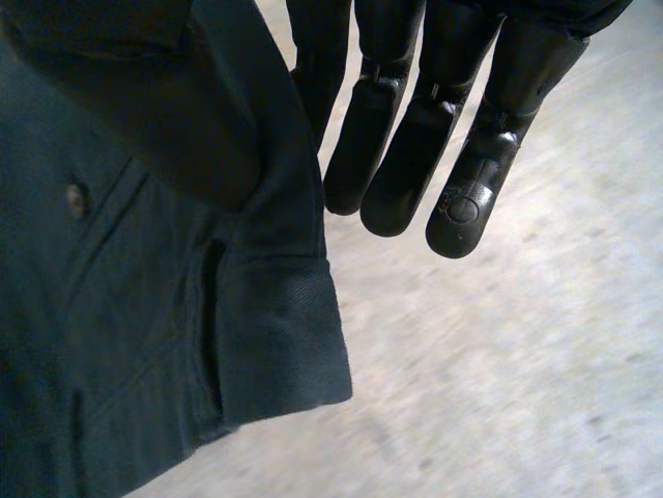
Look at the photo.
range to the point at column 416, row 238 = 24.1 in
